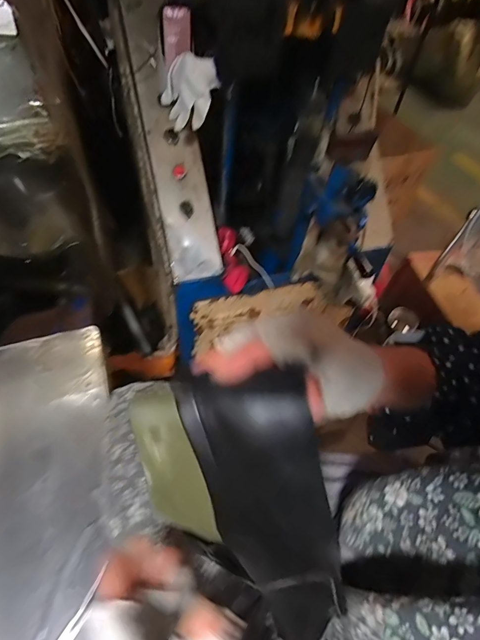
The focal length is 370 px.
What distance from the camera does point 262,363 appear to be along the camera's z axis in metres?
0.23

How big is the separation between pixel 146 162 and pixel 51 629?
36.66 inches

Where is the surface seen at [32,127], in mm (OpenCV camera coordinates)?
(-285, -264, 507)

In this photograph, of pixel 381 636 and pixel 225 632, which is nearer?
pixel 225 632

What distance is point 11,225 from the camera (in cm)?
64.7

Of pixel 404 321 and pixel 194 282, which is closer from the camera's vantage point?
pixel 194 282

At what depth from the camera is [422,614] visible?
20.6cm

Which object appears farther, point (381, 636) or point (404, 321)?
point (404, 321)

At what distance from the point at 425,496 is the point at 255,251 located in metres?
0.91

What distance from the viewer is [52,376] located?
57.7 centimetres

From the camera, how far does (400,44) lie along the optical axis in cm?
182.1

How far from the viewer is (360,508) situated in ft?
1.09

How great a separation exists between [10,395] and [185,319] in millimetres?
535

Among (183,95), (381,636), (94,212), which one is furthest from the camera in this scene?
(183,95)

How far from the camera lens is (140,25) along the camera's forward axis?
2.945ft

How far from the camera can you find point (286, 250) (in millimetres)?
1064

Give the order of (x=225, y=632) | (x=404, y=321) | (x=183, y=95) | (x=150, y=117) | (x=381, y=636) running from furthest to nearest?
(x=404, y=321)
(x=150, y=117)
(x=183, y=95)
(x=381, y=636)
(x=225, y=632)

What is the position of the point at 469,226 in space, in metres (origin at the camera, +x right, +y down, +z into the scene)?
(0.921, -0.373, 1.475)

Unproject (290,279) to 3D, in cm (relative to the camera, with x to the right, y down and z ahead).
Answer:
(14.2, -11.4, 103.3)

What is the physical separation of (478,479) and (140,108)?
3.241 ft

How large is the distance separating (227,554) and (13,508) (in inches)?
13.11

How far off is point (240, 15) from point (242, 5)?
0.02m

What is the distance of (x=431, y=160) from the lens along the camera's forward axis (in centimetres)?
123.4
